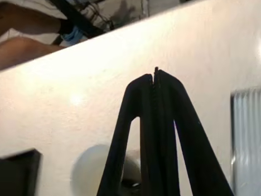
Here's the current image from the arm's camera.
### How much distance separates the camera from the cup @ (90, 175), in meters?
0.494 meters

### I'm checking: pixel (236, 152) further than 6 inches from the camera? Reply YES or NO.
YES

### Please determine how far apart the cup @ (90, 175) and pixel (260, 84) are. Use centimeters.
26.7 centimeters

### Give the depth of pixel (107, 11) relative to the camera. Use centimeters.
215.8 centimeters

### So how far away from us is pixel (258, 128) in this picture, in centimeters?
32.6 centimeters

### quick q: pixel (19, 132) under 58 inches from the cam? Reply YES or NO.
YES

